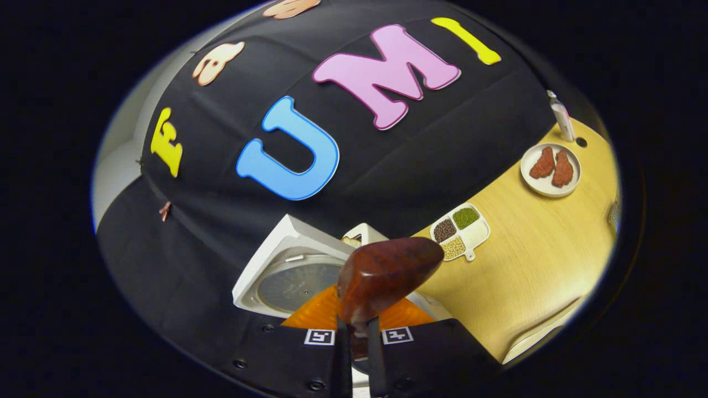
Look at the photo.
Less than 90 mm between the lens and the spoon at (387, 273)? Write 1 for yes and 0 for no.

1

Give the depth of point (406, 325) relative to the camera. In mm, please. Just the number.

71

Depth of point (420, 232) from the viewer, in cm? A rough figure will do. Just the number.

56

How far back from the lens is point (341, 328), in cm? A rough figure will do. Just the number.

7

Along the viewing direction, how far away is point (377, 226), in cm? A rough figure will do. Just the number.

62

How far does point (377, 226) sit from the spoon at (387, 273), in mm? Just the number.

576

